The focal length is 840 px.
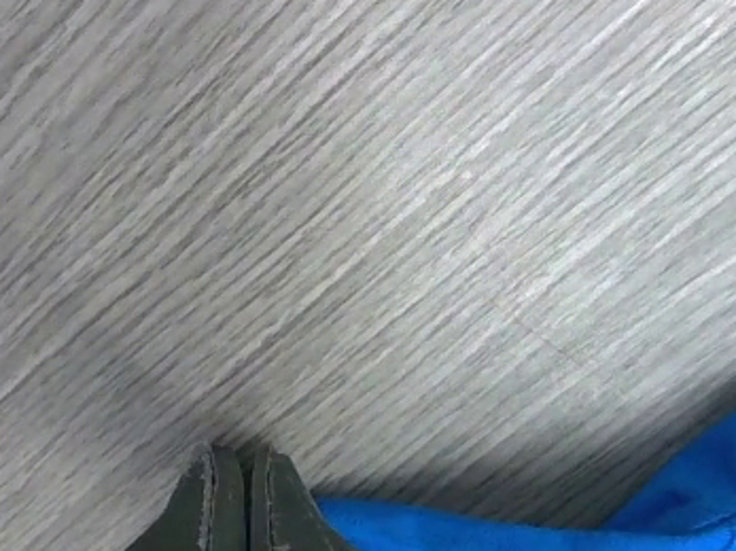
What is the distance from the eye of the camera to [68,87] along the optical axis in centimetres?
13.1

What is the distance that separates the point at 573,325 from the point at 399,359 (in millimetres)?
30

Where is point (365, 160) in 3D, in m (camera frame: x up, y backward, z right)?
(0.018, -0.138, -0.001)

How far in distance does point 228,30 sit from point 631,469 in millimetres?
104

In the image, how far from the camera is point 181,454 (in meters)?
0.147

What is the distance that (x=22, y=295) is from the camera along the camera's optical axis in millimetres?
138

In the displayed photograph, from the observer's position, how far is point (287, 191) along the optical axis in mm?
138

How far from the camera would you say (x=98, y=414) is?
144mm

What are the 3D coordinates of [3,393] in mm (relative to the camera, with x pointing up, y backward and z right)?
(-21, -142, -65)

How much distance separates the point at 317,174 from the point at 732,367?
80mm

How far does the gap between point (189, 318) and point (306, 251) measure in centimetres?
2.3

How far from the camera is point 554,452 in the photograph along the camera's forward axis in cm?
15.4

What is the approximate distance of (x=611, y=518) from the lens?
0.157m

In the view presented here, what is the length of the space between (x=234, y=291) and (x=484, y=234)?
43mm

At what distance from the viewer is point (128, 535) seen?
0.494 feet

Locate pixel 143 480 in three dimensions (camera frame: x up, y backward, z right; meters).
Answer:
(-0.038, -0.148, -0.042)

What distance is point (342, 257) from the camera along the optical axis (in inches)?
5.56
